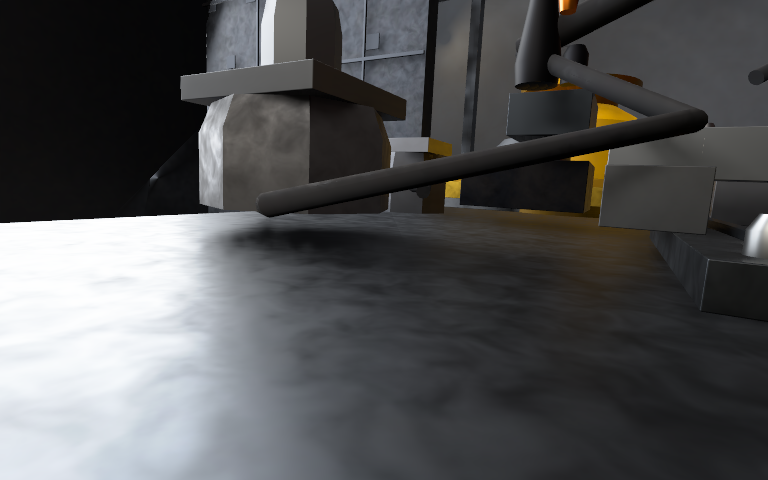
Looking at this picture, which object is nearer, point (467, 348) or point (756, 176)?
point (467, 348)

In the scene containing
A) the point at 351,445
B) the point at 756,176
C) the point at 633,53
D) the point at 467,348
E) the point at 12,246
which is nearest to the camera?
the point at 351,445

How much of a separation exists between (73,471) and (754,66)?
4.446 metres

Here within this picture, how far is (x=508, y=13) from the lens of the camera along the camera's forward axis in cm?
399.4

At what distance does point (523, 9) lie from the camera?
12.876ft

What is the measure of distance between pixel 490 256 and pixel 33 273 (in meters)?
0.669

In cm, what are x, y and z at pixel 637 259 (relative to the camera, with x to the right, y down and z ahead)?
(49.5, 3.8, 80.6)

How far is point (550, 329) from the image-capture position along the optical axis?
0.377 metres

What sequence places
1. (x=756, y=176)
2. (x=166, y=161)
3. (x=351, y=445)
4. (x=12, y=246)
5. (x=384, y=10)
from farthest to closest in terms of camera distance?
(x=166, y=161), (x=384, y=10), (x=756, y=176), (x=12, y=246), (x=351, y=445)

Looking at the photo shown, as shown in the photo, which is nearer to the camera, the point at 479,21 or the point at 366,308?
the point at 366,308

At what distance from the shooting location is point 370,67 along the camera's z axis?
2822mm

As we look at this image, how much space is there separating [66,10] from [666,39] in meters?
4.884

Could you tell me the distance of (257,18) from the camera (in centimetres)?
322.6

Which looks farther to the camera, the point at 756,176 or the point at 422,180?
the point at 756,176

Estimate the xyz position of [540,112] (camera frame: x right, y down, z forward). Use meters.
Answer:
(0.442, -0.360, 1.165)

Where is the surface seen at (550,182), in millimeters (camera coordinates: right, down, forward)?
(528, -182, 1309)

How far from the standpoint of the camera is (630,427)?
8.83 inches

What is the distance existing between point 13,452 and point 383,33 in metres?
2.962

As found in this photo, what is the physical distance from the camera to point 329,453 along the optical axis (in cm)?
19.1

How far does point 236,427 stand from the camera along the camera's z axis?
20.8 cm

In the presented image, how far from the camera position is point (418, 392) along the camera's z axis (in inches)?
9.90

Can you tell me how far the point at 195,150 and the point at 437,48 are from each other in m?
2.806

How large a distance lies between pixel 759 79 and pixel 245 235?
1.197 meters
